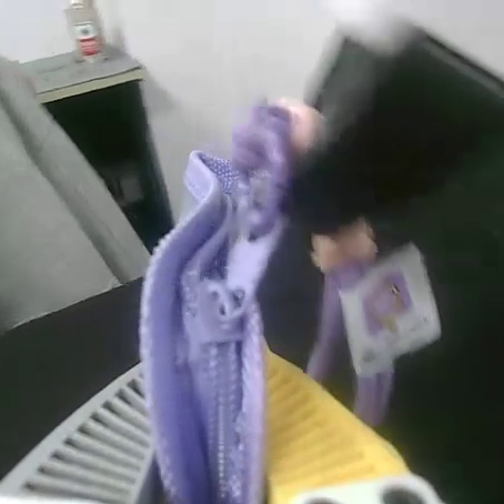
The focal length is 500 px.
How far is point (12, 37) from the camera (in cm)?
158.1
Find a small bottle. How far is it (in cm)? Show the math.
Position in the image: (81, 33)
Edges: (72, 33), (100, 26)
Apparent size = sqrt((100 - 72)^2 + (33 - 26)^2) = 29 px
Physical size: about 9.1 cm
Depth = focal length * physical size / apparent size = 500 * 9.1 / 29 = 156.9 cm
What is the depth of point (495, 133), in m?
0.13
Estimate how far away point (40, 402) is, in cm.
34.1
